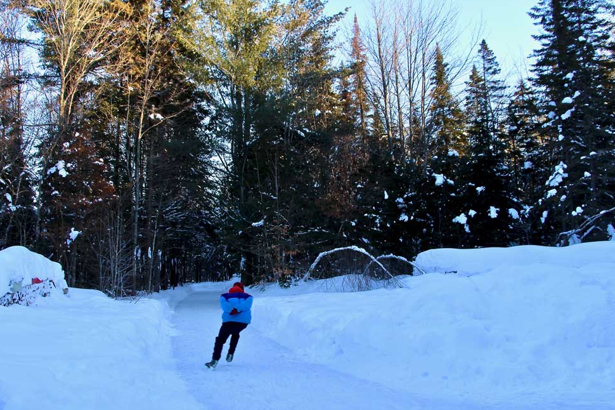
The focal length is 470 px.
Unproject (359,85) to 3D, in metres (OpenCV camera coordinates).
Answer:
(3.70, -8.42, 32.98)

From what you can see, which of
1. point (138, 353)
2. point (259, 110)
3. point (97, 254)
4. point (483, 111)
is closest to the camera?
point (138, 353)

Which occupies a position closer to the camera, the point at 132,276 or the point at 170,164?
the point at 132,276

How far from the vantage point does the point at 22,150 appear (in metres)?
21.4

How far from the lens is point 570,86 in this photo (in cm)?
2326

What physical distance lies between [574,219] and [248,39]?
1964 cm

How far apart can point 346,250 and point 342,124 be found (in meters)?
10.3

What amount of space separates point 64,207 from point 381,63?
20756 millimetres

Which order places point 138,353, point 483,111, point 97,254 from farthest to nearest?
point 483,111 → point 97,254 → point 138,353

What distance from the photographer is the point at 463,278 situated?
9.31m

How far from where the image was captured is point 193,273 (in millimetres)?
64915

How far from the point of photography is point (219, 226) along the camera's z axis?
28309mm

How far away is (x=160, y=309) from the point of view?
16401 mm

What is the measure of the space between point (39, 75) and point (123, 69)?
4440mm

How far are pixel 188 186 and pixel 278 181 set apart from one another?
644cm

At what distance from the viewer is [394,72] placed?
30397 mm

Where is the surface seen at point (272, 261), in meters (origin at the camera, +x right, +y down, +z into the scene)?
(-1.88, 3.07, 25.22)

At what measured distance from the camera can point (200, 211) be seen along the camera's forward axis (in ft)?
110

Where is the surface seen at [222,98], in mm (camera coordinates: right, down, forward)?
(-4991, -6296, 27241)

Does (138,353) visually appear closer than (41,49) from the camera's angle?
Yes

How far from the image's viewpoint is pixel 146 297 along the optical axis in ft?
75.2

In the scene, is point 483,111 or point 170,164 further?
point 483,111

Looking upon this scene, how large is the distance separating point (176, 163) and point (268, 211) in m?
6.70
